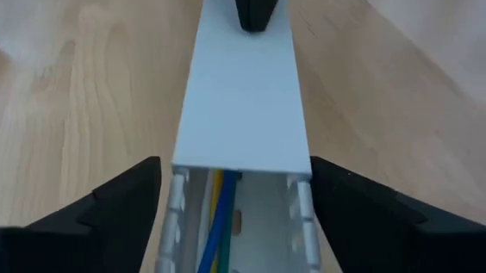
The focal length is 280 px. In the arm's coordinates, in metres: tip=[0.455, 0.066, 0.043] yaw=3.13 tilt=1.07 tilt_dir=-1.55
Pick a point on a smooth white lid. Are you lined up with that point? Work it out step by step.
Smooth white lid: at (245, 101)
Going straight down, the gripper lands at: (238, 169)
Gap right in the picture ≈ 0.004 m
Gap up in the picture ≈ 0.022 m
Picture right, in the arm's axes = (cos(yaw), sin(yaw)) = (cos(3.13), sin(3.13)) = (-1.000, 0.012)
Picture up, in the arm's axes = (-sin(yaw), cos(yaw)) = (-0.012, -1.000)
Move = gap right × picture right + gap up × picture up = 0.004 × (-1.000, 0.012) + 0.022 × (-0.012, -1.000) = (-0.004, -0.022) m
New position = tip + move = (0.455, 0.066) + (-0.004, -0.022) = (0.451, 0.044) m
Distance to move = √((-0.004)² + (-0.022)²) = 0.022 m
Lined up (within 0.02 m)? 0.022 ≥ 0.02, so no
